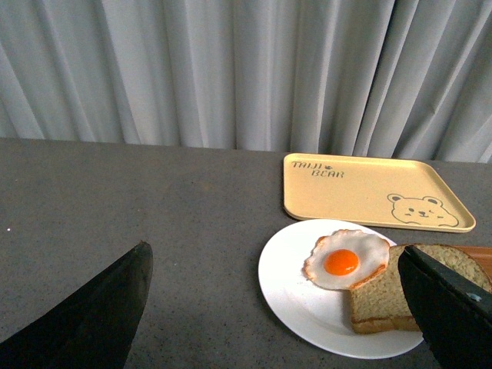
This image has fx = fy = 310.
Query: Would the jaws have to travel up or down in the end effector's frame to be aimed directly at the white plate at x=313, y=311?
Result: Down
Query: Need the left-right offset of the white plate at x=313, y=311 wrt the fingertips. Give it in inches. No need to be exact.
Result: Right 3 inches
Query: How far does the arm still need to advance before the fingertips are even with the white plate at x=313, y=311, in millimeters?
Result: 155 millimeters
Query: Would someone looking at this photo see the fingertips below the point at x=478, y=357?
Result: No
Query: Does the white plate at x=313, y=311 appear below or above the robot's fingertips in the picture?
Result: Below
